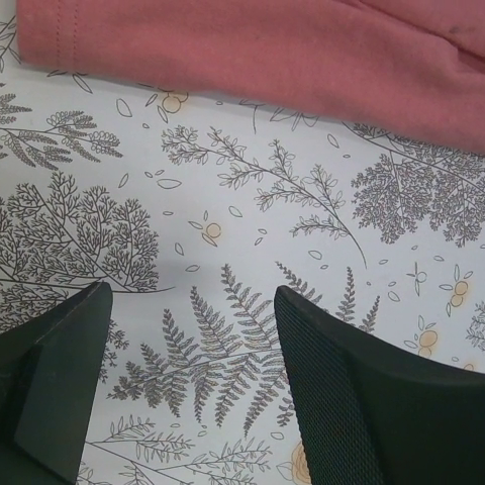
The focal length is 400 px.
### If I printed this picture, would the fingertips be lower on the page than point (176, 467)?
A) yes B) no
B

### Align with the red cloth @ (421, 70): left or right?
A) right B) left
A

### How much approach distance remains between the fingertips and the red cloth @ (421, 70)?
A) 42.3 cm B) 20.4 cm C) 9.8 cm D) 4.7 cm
C

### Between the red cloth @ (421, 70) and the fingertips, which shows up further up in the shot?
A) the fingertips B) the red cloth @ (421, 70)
B

